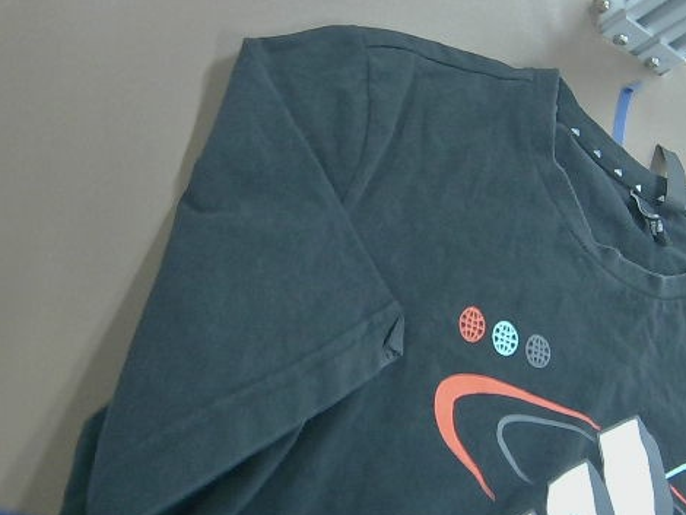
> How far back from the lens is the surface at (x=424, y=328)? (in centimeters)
33.2
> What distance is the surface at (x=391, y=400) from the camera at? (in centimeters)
31.4
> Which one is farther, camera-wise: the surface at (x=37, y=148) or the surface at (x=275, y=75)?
surface at (x=275, y=75)
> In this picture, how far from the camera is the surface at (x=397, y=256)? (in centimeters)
33.6
